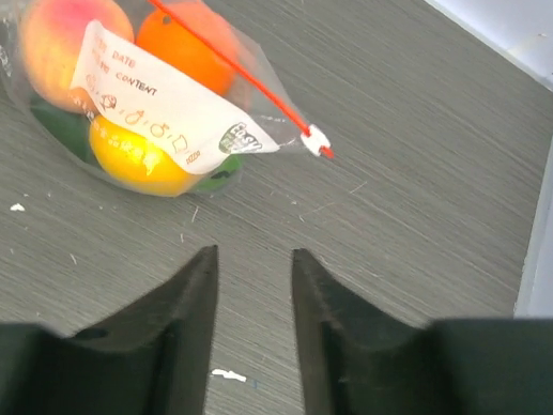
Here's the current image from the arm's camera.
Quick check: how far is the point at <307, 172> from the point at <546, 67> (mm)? 446
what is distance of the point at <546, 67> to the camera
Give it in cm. 63.9
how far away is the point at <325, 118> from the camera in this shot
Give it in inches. 19.1
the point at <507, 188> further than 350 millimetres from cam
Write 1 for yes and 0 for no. 1
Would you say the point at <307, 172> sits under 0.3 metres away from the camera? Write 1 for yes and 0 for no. 0
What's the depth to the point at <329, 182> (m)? 0.464
